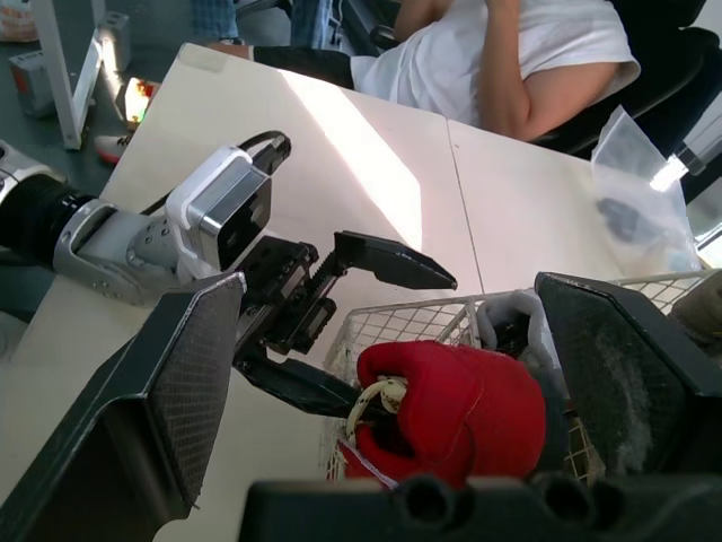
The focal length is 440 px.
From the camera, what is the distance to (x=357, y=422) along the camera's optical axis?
0.571 feet

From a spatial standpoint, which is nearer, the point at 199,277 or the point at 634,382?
the point at 634,382

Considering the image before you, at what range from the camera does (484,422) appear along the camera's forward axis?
14.8 centimetres

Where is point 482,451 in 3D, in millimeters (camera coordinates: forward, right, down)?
(146, 40, 60)

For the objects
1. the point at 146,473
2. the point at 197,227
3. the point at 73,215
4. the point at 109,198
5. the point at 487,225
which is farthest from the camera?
the point at 487,225

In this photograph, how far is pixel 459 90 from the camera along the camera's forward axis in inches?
35.33

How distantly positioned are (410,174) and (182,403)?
0.505 meters

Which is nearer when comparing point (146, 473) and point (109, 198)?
point (146, 473)

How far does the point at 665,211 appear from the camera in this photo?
0.569 m

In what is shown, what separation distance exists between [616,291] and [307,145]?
0.477m

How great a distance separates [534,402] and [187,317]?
0.129 metres

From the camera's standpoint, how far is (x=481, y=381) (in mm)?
153

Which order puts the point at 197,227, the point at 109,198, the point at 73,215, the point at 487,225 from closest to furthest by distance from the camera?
the point at 197,227 → the point at 73,215 → the point at 109,198 → the point at 487,225

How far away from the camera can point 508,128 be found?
0.862m

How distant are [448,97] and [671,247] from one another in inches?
20.66

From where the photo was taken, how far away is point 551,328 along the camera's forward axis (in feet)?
0.322

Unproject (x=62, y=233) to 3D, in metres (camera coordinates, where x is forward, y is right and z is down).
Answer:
(0.277, -0.190, -0.022)

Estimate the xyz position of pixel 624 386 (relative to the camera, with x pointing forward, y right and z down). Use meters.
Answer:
(0.071, 0.043, 0.019)

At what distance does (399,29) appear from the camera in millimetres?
1120

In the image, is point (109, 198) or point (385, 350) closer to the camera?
point (385, 350)

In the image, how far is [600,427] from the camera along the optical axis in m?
0.078

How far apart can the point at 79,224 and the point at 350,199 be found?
269 mm

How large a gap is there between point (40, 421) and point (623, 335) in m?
0.327
